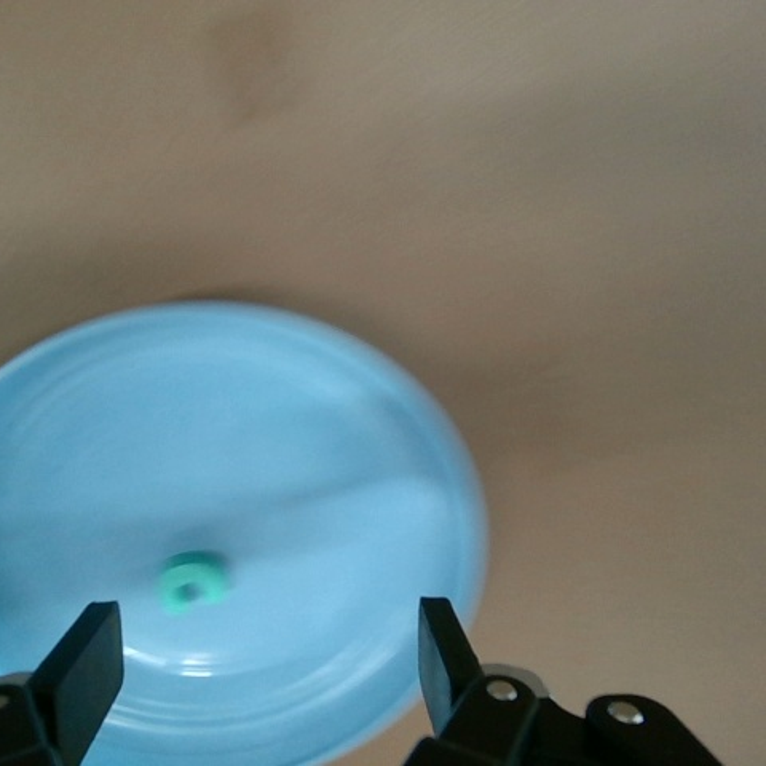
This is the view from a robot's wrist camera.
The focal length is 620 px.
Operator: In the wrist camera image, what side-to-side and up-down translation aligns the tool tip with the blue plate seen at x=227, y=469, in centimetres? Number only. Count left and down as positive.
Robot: [+2.0, -2.8]
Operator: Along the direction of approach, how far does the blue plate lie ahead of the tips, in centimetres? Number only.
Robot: 6.4
